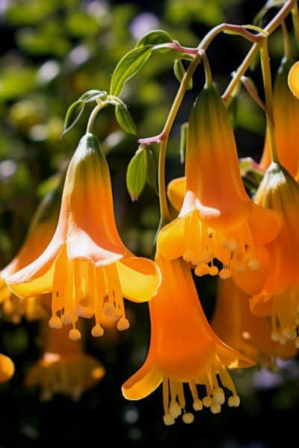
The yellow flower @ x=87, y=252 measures 0.040m across.
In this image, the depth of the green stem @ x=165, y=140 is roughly 0.318m.
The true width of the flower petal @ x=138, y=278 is 0.013m.
